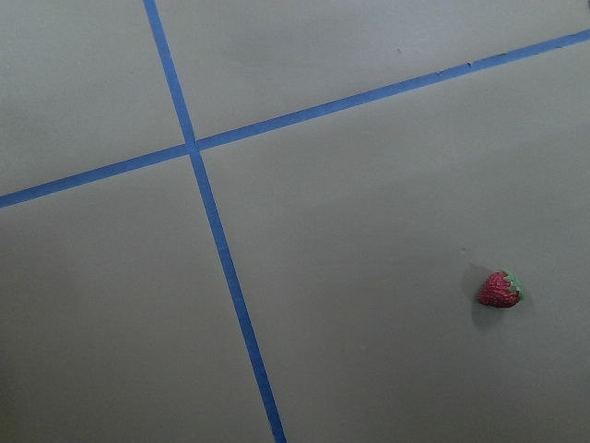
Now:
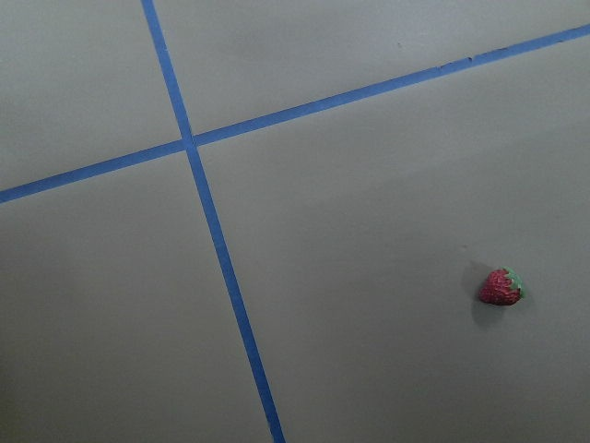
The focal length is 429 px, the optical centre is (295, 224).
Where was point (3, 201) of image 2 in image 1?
[10, 204]
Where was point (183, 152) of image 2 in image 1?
[187, 156]
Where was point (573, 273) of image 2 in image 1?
[572, 276]
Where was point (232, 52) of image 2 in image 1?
[235, 58]
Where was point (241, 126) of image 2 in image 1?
[243, 131]
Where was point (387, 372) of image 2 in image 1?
[387, 373]
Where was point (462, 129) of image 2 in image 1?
[461, 133]
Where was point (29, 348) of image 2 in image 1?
[35, 348]
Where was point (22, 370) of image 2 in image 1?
[28, 370]
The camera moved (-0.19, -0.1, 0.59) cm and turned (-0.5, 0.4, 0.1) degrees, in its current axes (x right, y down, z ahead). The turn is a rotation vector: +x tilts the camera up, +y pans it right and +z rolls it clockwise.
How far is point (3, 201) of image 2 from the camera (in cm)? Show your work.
Same point in image 1: (10, 204)
Lens distortion: small
Corrected for the turn = (10, 204) rotated by (0.5, -0.4, -0.1) degrees = (5, 201)
Parallax in x = 5 - 3 = 2 px, too small to triangulate
Depth by eye: about 36.3 cm
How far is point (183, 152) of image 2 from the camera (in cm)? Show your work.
Same point in image 1: (187, 156)
Lens distortion: small
Corrected for the turn = (187, 156) rotated by (0.5, -0.4, -0.1) degrees = (184, 152)
Parallax in x = 184 - 183 = 1 px, too small to triangulate
Depth by eye: about 37.4 cm
